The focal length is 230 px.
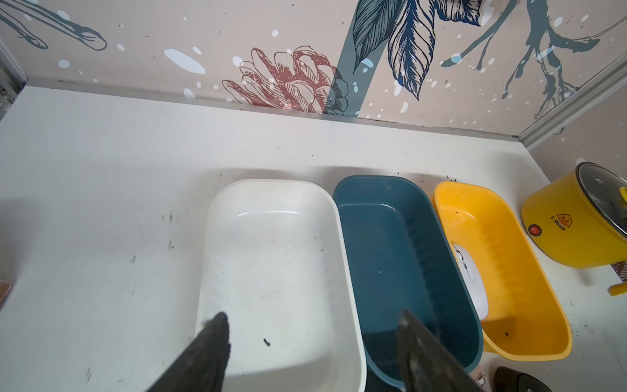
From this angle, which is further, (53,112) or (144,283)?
(53,112)

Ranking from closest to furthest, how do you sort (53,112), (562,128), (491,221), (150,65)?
1. (53,112)
2. (150,65)
3. (491,221)
4. (562,128)

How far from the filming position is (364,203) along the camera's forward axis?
0.41 m

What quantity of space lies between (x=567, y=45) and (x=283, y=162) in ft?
2.16

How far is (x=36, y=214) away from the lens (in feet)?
0.93

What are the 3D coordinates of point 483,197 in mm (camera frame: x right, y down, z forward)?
(316, 2, 439)

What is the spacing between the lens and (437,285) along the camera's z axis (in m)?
0.35

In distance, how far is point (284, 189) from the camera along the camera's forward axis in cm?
33.1

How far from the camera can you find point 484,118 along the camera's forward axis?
65.2 centimetres

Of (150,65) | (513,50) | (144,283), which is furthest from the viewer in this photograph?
(513,50)

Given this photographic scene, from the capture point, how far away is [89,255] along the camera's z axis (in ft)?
0.91

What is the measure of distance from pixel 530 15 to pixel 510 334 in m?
0.54

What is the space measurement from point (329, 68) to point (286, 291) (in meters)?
0.39

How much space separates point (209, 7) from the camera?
0.35 meters

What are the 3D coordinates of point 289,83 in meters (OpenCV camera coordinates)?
(-0.050, -0.217, 0.476)

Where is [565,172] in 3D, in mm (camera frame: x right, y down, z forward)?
(692, -63, 647)

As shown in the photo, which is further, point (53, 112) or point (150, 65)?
point (150, 65)

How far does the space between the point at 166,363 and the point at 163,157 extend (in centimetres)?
26.2

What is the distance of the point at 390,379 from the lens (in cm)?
24.1

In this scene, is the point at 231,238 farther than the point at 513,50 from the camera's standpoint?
No

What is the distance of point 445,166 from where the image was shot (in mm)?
538

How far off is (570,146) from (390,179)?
639 millimetres

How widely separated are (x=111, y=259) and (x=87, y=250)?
30mm
